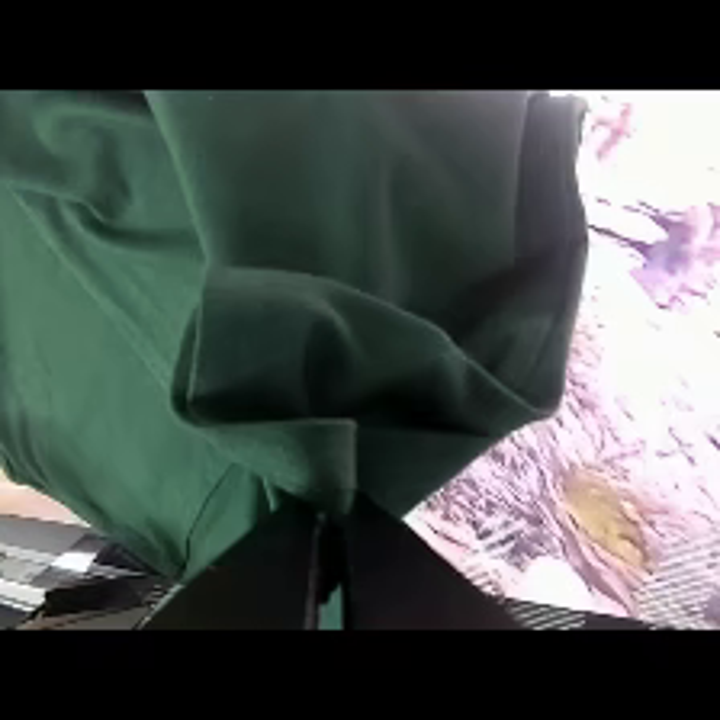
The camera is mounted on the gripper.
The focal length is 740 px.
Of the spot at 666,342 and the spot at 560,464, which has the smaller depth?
spot at 666,342

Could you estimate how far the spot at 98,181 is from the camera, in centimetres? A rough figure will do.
34

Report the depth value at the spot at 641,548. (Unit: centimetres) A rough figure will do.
36

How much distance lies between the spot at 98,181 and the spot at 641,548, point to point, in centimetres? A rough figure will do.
31

